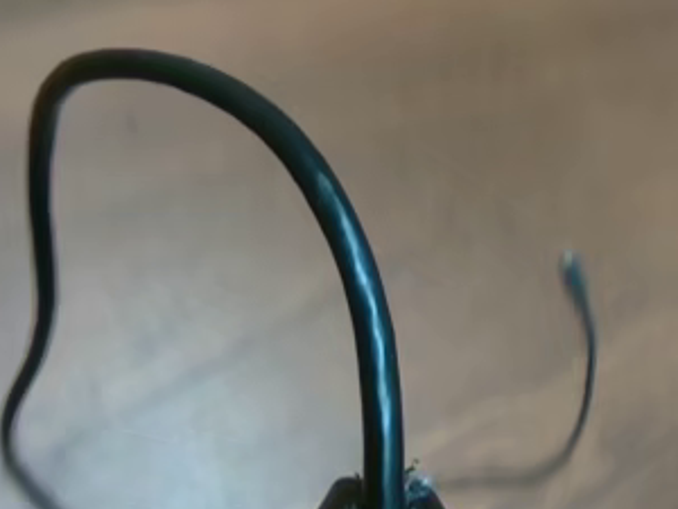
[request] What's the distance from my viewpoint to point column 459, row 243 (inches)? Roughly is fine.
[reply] 20 inches.
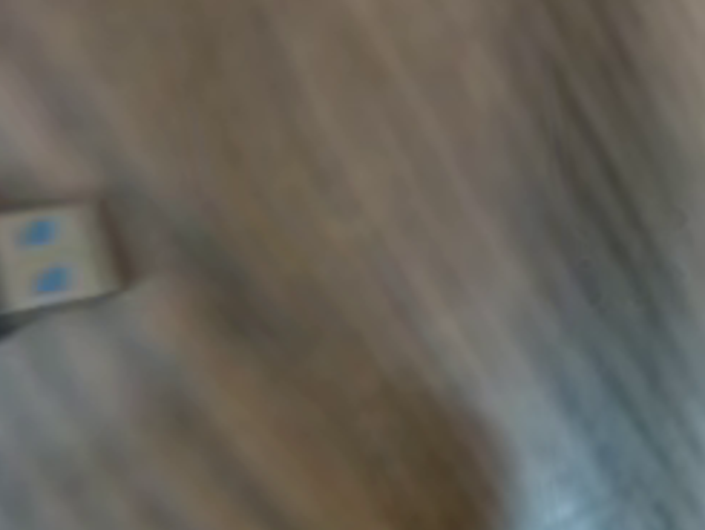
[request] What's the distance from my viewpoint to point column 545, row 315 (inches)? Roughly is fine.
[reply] 5 inches.
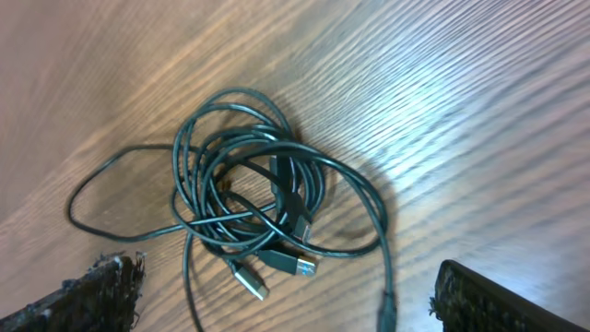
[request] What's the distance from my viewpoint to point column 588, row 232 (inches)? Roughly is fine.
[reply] 6 inches.
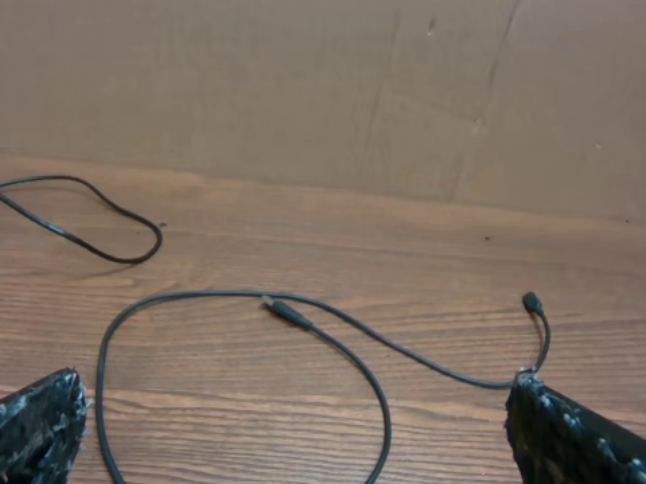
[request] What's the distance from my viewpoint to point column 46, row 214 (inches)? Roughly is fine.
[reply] 18 inches.
